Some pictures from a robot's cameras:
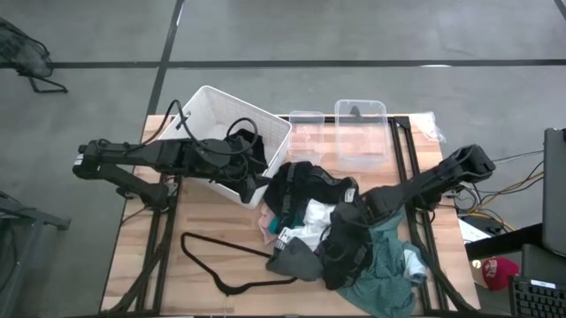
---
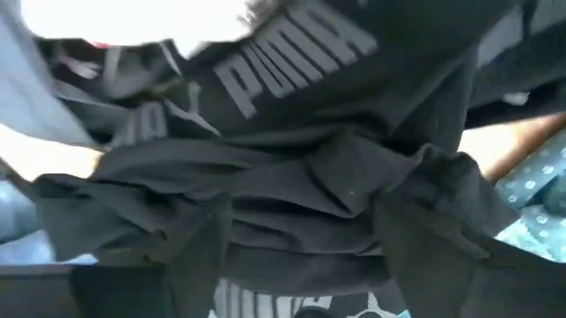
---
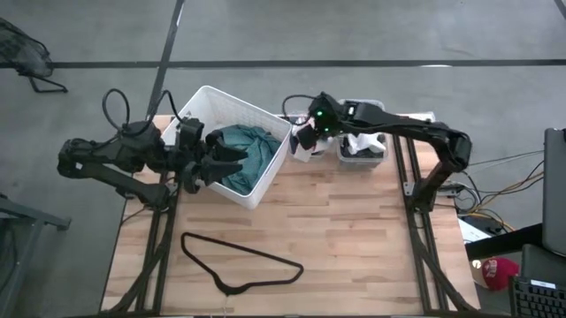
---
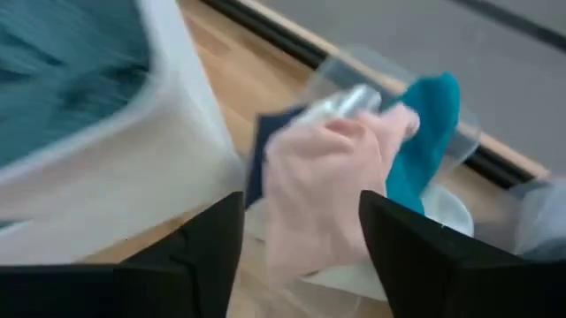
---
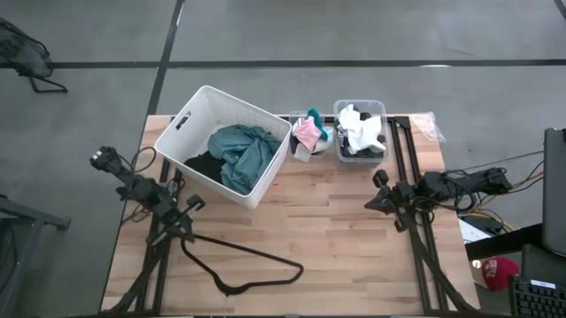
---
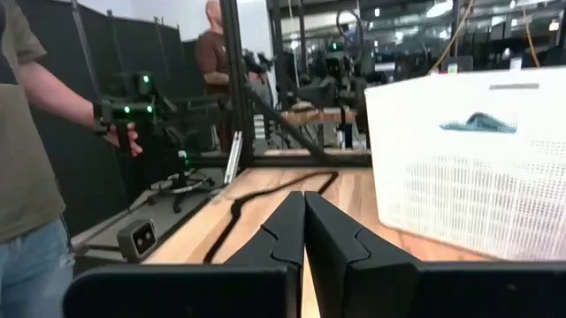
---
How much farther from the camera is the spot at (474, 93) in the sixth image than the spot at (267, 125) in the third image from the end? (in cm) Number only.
9.9
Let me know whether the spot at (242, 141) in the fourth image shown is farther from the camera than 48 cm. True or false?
false
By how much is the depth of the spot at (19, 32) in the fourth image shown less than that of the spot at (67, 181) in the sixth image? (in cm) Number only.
200.8
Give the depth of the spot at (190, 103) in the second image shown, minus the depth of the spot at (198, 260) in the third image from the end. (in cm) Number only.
5.8
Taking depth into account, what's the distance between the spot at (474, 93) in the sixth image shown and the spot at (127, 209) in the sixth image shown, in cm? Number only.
310.3
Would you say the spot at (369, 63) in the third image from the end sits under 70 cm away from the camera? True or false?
true
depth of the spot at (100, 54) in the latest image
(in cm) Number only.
248.9
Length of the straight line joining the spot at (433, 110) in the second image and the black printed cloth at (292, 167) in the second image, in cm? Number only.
5.5
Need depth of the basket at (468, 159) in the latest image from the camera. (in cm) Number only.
34.9
